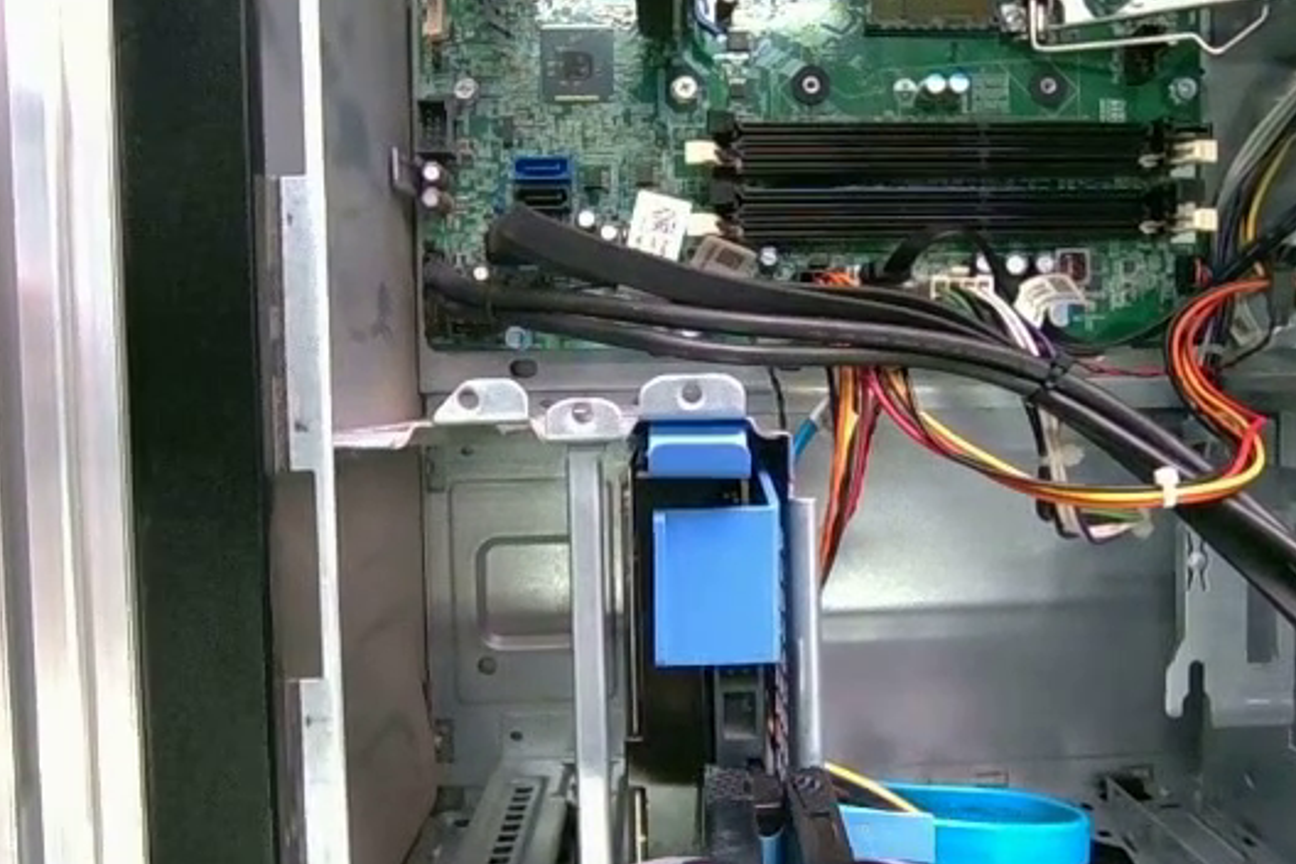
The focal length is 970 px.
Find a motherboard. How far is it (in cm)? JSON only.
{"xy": [730, 47], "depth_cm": 29.4}
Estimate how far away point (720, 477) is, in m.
0.17
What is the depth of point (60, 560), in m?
0.31
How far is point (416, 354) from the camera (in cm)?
29.4
